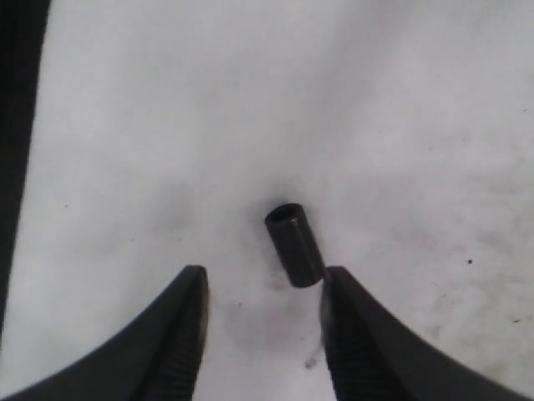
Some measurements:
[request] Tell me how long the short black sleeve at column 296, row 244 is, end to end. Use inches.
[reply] About 1.4in
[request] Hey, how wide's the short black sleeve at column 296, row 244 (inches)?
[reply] About 0.6in
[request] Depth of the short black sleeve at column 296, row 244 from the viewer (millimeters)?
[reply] About 164mm
